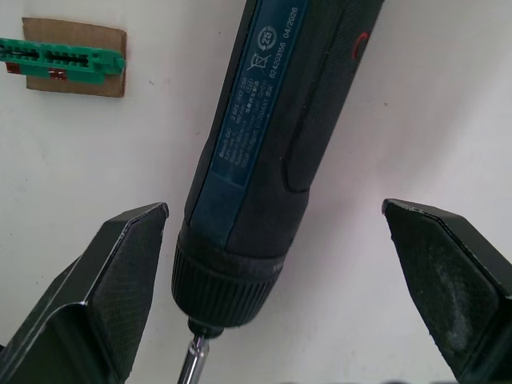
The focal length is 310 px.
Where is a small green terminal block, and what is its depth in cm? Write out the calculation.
Location: (59, 62)
Opposite edges: (59, 79), (63, 45)
Span in pixels = √((63 − 59)² + (79 − 45)²) = 34 px
Actual span ≈ 1.3 cm
Depth = focal length × actual span / span in pixels = 310 × 1.3 / 34 = 11.9 cm
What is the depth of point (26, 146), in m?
0.15
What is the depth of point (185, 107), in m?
0.13
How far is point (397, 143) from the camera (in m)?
0.12
